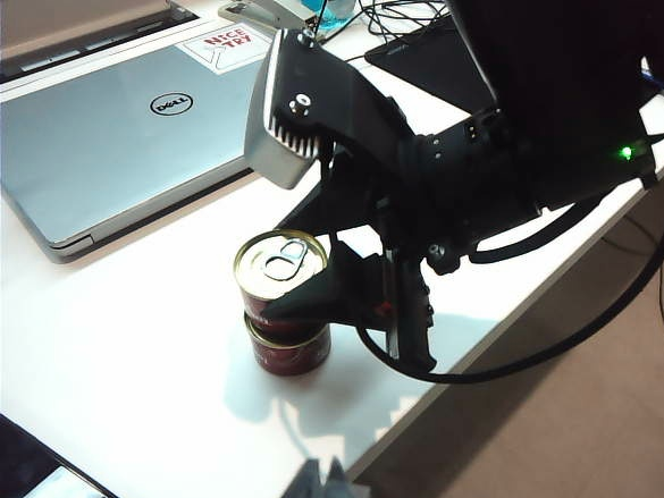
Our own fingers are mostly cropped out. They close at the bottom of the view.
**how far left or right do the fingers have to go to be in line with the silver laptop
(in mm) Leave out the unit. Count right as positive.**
-224

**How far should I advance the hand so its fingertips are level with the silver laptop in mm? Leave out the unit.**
383

